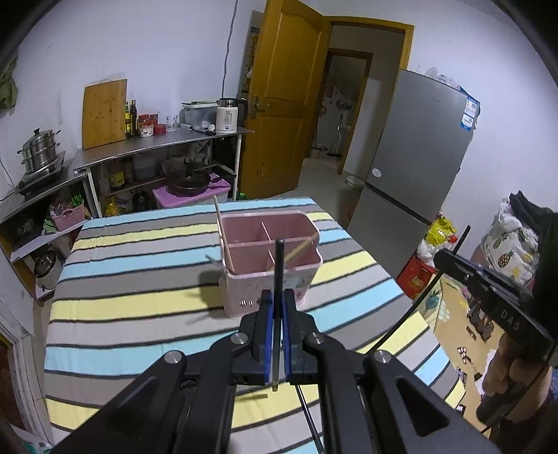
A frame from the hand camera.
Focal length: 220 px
Q: closer one? pixel (306, 419) / pixel (424, 258)
A: pixel (306, 419)
Q: what is the distance from camera to pixel (368, 229) minus the distance to pixel (251, 250)
Use mm. Leave out the unit.
A: 991
Q: Where along the depth axis is pixel (262, 193), counting from the camera? Use mm. Leave out the unit.
A: 2003
Q: Tell me which of pixel (366, 202) and pixel (125, 268) sits nearer to the lens.
A: pixel (125, 268)
Q: Determine the distance from pixel (262, 193) to pixel (251, 250). Use mm. Leave out the unit.
A: 1753
